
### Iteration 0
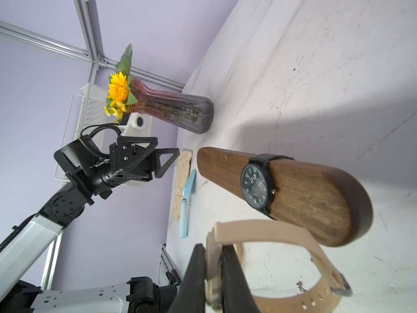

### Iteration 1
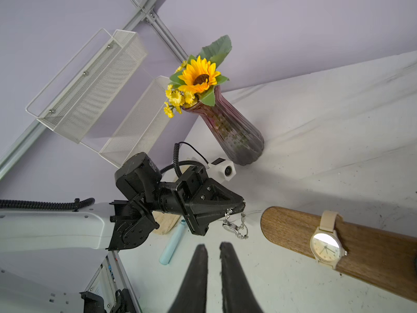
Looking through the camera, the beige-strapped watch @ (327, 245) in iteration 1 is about 0.201 m away.
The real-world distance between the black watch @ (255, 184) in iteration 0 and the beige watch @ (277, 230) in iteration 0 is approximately 0.070 m.
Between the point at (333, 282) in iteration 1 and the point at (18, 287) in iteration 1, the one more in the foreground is the point at (333, 282) in iteration 1.
